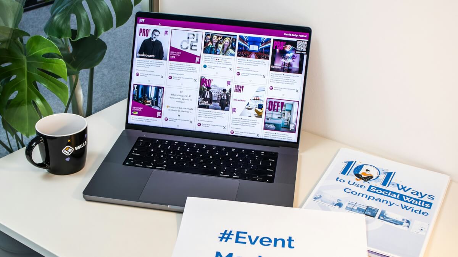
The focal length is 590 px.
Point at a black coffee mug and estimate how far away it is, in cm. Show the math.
Position in the image: (60, 143)
Opposite edges: (50, 172), (71, 113)
Apparent span = √((71 − 50)² + (172 − 113)²) = 63 px
Real span ≈ 10.3 cm
Distance = focal length × real span ÷ apparent span = 590 × 10.3 ÷ 63 = 96.5 cm
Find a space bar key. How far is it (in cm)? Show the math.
Position in the image: (191, 170)
Opposite edges: (165, 167), (217, 173)
Apparent span = √((217 − 165)² + (173 − 167)²) = 52 px
Real span ≈ 8.7 cm
Distance = focal length × real span ÷ apparent span = 590 × 8.7 ÷ 52 = 98.7 cm
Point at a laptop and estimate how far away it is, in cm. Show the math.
Position in the image: (207, 114)
Opposite edges: (107, 202), (300, 26)
Apparent span = √((300 − 107)² + (202 − 26)²) = 261 px
Real span ≈ 46.9 cm
Distance = focal length × real span ÷ apparent span = 590 × 46.9 ÷ 261 = 106.0 cm
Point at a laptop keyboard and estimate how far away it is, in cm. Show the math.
Position in the image: (203, 159)
Opposite edges: (130, 152), (275, 166)
Apparent span = √((275 − 130)² + (166 − 152)²) = 146 px
Real span ≈ 25.1 cm
Distance = focal length × real span ÷ apparent span = 590 × 25.1 ÷ 146 = 101.4 cm
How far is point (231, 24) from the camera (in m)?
1.054
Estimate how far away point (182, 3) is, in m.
1.168
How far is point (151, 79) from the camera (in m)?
1.073
